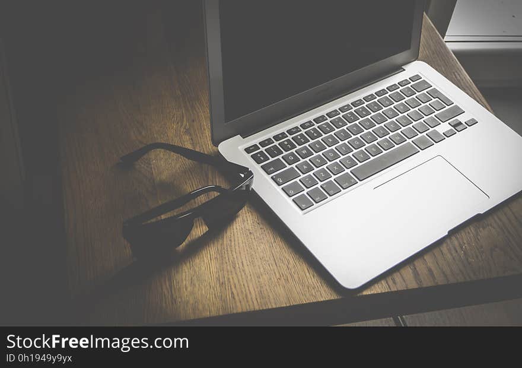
| physical length of the keyboard key at (384, 161) | 7.9 centimetres |
| longer object the laptop keyboard at (356, 140) vs the sunglasses lens at (157, 237) | the laptop keyboard |
| width of the black sunglasses at (184, 221) | 15.2 centimetres |
| 3D distance between the laptop keyboard at (356, 140) and the sunglasses lens at (157, 237) | 27.7 centimetres |
| real length of the laptop hinge at (325, 102) | 23.4 centimetres |
